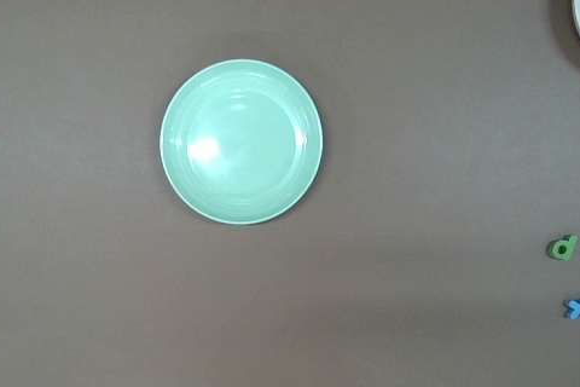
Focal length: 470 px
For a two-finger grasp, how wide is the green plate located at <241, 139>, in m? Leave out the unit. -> 0.198
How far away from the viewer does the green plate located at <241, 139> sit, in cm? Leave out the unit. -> 59.2
